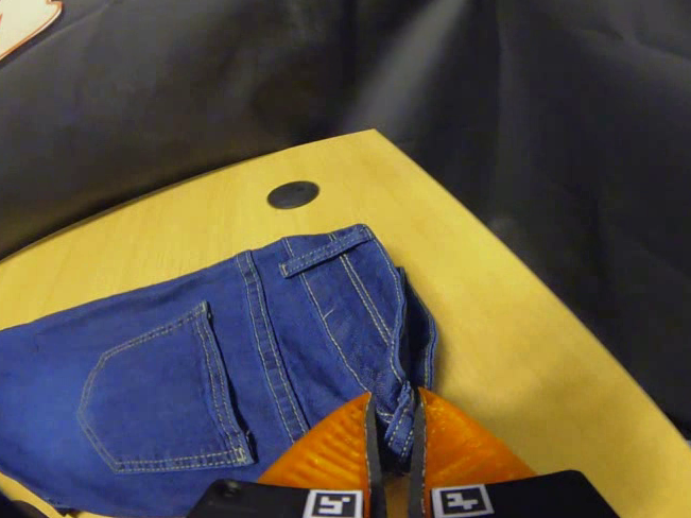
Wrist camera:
- Does the jeans at <192, 380> fall at a range of less than 0.09 m from the camera? Write 1 for yes and 0 for no.
- 0
- What's the camera's distance to the spot at <413, 268>? Round it.
- Roughly 0.22 m from the viewpoint.
- The spot at <119, 332> and the spot at <470, 10>: which of them is farther from the lens?
- I think the spot at <470, 10>.
- Would the spot at <141, 73> be more than 0.14 m from the camera in this shot? Write 1 for yes and 0 for no.
- 1
- Report the depth value at the spot at <221, 74>. Round it.
- Roughly 0.30 m.
- Along the viewing direction, how far away is the spot at <634, 178>? Round it.
- The depth is 0.34 m.
